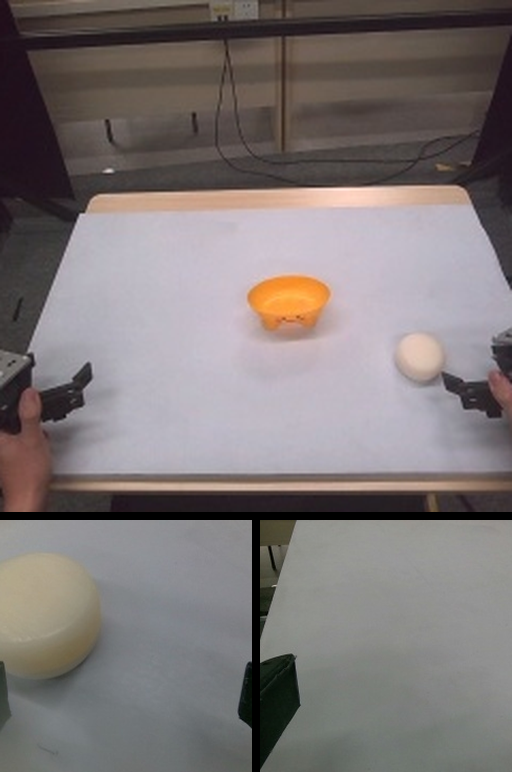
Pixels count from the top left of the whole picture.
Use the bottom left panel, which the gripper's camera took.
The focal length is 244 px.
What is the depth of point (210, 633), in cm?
14.4
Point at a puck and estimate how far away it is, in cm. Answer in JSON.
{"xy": [33, 613], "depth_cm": 11.0}
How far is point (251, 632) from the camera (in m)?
0.143
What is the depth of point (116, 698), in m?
0.128
